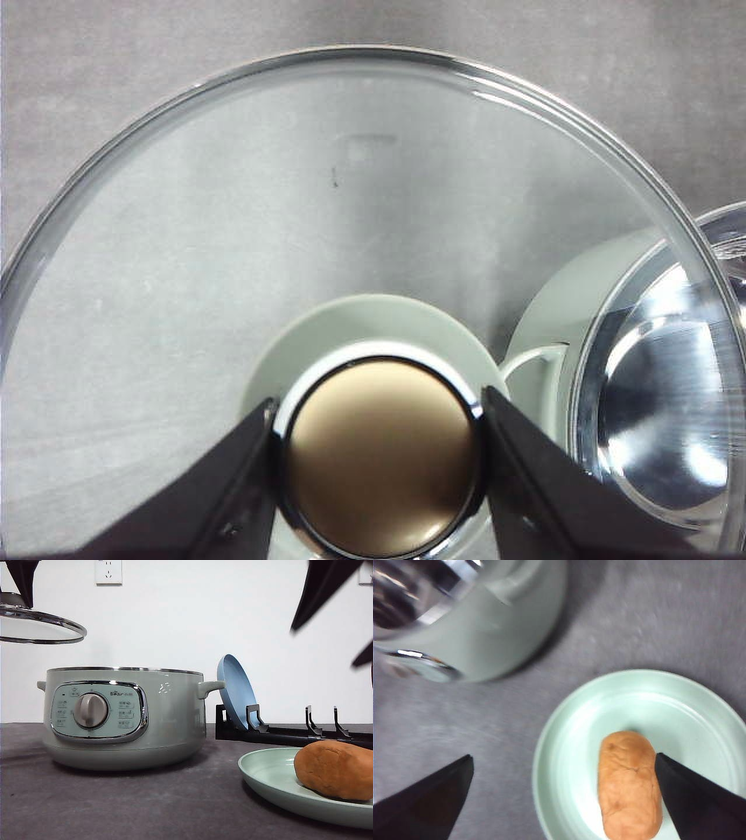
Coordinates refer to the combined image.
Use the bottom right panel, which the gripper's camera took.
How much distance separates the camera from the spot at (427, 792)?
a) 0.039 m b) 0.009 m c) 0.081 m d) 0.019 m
c

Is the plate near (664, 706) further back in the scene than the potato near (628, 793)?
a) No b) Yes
b

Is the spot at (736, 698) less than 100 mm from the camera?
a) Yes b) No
b

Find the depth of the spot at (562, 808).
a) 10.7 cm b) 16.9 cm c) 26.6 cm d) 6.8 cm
c

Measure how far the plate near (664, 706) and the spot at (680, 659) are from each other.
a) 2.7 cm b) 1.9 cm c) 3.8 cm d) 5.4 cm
d

